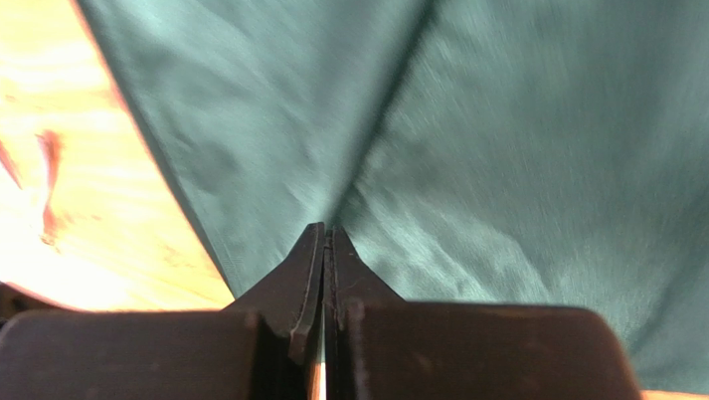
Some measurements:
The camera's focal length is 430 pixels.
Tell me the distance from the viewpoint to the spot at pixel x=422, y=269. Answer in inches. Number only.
7.2
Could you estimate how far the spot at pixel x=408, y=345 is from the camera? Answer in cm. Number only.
3.3
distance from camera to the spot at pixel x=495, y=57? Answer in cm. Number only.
12.8
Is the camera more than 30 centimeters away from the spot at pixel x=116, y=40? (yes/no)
no
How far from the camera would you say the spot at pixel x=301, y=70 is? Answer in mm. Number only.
163
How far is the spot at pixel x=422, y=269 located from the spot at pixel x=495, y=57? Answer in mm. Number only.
90
